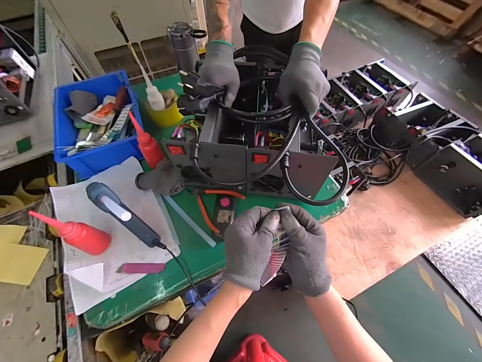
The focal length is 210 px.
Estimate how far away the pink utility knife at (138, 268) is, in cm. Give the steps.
Edges: (118, 268), (165, 268)
Real size across the view ≈ 9.4 cm
Size in the image = 165 − 118 = 47 px
Distance = focal length × real size ÷ size in the image = 210 × 9.4 ÷ 47 = 42.0 cm
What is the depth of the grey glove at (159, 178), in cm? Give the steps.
Edges: (135, 179), (183, 179)
Real size across the view ≈ 11.7 cm
Size in the image = 183 − 135 = 48 px
Distance = focal length × real size ÷ size in the image = 210 × 11.7 ÷ 48 = 51.2 cm
